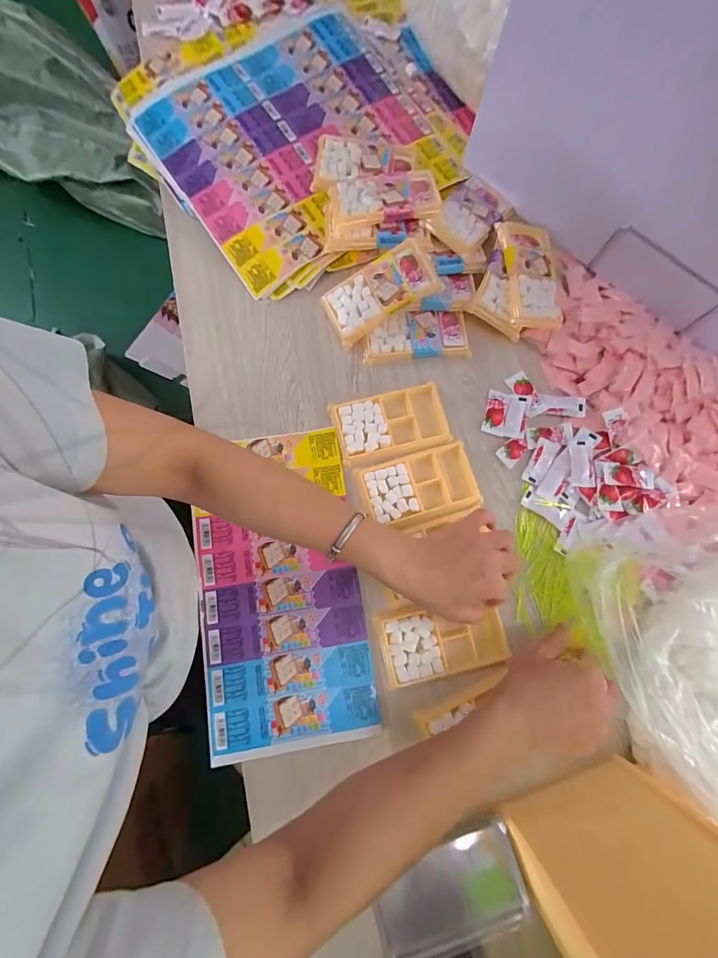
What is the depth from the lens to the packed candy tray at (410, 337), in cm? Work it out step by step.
Opposite edges: (365, 341), (466, 333)
Actual size across the view ≈ 12.7 cm
Size in pixels = sqrt((466 - 365)^2 + (341 - 333)^2) = 101 px
Focal length ≈ 380 px
Distance from the camera = focal length * actual size / size in pixels = 380 * 12.7 / 101 = 47.8 cm
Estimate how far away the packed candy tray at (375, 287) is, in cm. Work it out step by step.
Opposite edges: (331, 322), (431, 259)
Actual size across the view ≈ 14.3 cm
Size in pixels = sqrt((431 - 331)^2 + (322 - 259)^2) = 118 px
Distance from the camera = focal length * actual size / size in pixels = 380 * 14.3 / 118 = 46.1 cm
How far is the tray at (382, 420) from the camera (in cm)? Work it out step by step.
Opposite edges: (337, 439), (444, 413)
Actual size across the view ≈ 13.1 cm
Size in pixels = sqrt((444 - 337)^2 + (439 - 413)^2) = 110 px
Distance from the camera = focal length * actual size / size in pixels = 380 * 13.1 / 110 = 45.3 cm
